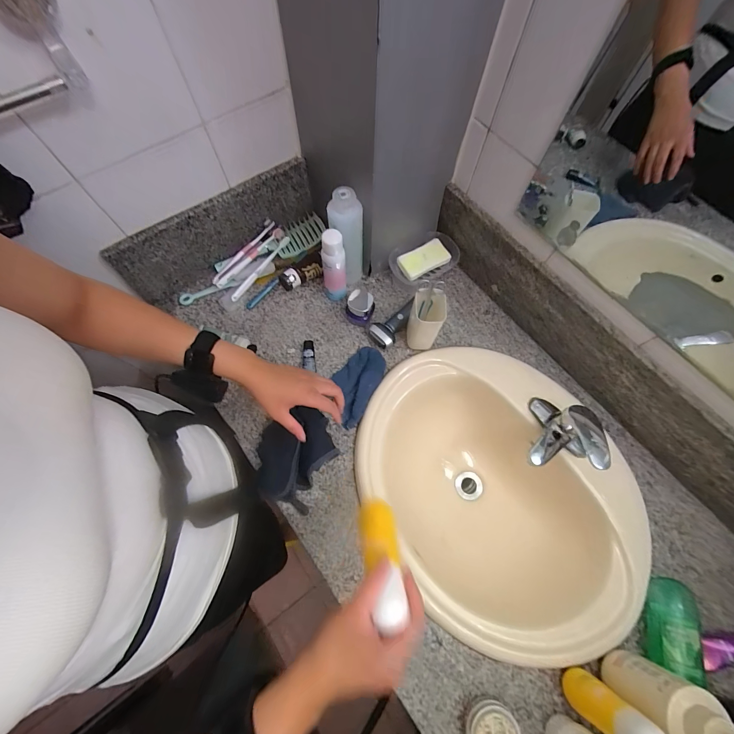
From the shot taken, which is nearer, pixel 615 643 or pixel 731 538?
pixel 615 643

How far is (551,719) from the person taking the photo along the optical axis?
0.47m

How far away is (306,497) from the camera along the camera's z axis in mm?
575

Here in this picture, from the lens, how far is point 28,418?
21.3 cm

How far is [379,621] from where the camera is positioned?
0.32 m

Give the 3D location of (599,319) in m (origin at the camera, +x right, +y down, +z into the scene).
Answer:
(0.383, -0.079, 0.556)

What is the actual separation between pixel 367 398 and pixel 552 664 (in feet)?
1.58

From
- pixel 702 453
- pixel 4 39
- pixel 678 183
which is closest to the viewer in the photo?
pixel 4 39

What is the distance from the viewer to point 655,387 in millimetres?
542

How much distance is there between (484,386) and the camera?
25.54 inches

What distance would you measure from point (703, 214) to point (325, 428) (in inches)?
40.50

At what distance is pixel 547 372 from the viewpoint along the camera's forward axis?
26.52 inches

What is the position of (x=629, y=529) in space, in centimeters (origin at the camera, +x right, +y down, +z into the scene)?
(44.0, 27.3, 56.6)

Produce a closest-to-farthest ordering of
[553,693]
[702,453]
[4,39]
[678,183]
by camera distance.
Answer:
[4,39], [553,693], [702,453], [678,183]

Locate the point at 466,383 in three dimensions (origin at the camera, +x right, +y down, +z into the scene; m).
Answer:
(0.195, 0.032, 0.659)

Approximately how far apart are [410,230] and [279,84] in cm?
33.5

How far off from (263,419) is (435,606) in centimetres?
41.4

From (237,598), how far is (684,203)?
1335 millimetres

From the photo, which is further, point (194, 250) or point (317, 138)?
point (317, 138)

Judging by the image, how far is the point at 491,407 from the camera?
0.66 metres

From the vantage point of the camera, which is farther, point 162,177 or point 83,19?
point 162,177

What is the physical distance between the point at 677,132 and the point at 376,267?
0.68 m

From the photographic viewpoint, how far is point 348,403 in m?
0.64
